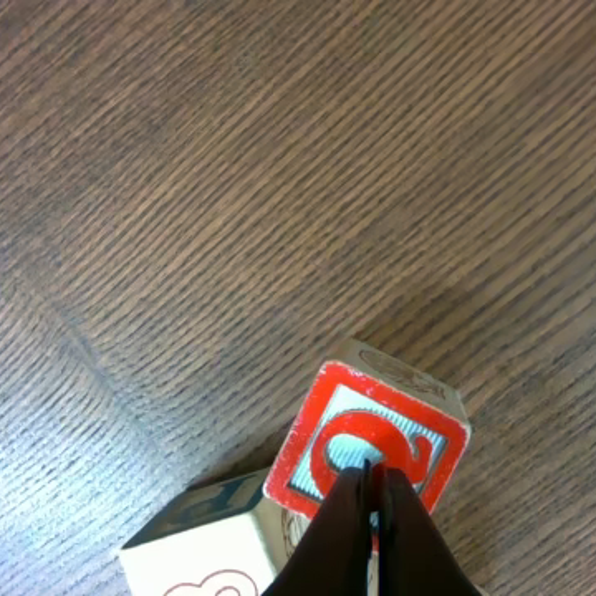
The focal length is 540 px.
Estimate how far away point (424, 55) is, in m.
0.12
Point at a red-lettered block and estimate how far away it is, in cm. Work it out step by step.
Pixel: (381, 414)
Opposite edges: (300, 412), (444, 484)
Size in pixels = sqrt((444 - 300)^2 + (484 - 412)^2) = 161 px
Actual size ≈ 2.9 cm
Depth = focal length * actual size / size in pixels = 540 * 2.9 / 161 = 9.7 cm
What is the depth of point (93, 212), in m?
0.13
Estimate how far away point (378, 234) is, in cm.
12.6
